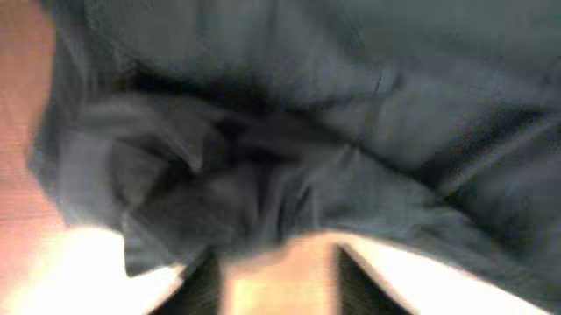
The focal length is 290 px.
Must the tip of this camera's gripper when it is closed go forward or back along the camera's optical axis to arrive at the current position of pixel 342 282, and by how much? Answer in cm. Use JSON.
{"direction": "back", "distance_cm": 2.1}

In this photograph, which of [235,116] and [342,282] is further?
[235,116]

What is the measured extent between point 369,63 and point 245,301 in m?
0.191

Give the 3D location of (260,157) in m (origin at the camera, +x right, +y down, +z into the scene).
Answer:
(-0.013, -0.001, 0.179)

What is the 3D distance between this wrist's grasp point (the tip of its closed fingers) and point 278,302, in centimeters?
14.6

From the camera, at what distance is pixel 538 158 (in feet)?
0.618

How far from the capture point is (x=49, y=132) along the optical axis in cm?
18.5

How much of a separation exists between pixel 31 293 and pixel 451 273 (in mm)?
323

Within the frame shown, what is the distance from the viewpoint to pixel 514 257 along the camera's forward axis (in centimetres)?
20.7

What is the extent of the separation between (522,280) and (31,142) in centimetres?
36.1

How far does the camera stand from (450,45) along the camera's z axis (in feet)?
0.559

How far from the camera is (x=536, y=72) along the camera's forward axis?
17.4 centimetres

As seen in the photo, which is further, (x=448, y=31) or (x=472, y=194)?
(x=472, y=194)

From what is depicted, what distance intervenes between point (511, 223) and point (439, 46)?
0.449ft

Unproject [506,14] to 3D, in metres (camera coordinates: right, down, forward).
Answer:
(0.132, -0.085, 0.165)

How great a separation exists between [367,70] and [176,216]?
0.151 meters

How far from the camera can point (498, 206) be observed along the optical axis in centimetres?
19.8

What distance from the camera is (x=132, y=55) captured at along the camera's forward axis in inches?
6.66

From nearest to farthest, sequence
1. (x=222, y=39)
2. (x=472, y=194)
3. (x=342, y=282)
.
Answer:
(x=342, y=282)
(x=222, y=39)
(x=472, y=194)

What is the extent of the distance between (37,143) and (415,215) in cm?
25.7

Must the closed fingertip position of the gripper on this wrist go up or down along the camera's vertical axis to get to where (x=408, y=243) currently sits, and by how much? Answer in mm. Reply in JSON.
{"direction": "down", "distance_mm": 26}

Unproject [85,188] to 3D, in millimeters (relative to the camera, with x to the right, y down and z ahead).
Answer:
(-129, 20, 186)

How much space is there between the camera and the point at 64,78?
17.7 cm

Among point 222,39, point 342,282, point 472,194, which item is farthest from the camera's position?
point 472,194

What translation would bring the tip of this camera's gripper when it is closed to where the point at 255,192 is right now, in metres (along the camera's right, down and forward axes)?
(-0.015, -0.012, 0.085)

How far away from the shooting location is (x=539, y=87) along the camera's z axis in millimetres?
176

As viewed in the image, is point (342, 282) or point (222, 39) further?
point (222, 39)
